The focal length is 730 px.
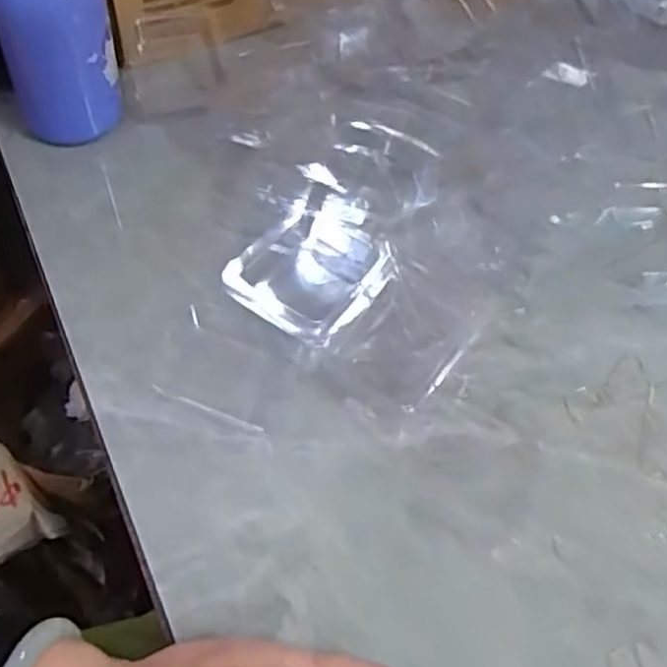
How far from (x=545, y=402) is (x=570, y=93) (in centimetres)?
29.3

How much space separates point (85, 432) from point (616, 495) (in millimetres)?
524

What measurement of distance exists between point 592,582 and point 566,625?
0.027m

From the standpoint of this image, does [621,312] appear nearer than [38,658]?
No

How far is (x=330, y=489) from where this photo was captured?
0.395 meters

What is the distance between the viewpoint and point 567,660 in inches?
14.18

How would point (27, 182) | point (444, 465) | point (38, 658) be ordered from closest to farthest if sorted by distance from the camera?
point (38, 658), point (444, 465), point (27, 182)

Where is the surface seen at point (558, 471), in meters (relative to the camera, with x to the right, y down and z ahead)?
(0.119, 0.073, 0.412)

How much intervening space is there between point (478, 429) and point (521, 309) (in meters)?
0.094

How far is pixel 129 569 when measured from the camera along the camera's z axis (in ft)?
2.457

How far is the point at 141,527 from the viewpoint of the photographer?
0.376 m

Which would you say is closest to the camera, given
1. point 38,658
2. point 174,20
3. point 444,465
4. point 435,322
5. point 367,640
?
point 38,658

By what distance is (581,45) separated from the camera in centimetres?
59.2

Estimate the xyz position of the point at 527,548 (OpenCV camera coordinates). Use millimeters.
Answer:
(96, 106, 387)

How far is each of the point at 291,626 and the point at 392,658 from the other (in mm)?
47

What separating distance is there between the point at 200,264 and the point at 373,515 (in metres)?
0.193

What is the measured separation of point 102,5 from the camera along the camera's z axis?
0.459 metres

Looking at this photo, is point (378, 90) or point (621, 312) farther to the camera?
point (378, 90)

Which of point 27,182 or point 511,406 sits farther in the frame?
point 27,182

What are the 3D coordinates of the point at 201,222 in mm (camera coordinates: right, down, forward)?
(-91, -76, 495)

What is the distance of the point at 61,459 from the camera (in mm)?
726

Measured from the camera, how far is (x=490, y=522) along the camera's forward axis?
0.391m

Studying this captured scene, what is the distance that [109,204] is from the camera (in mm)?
502
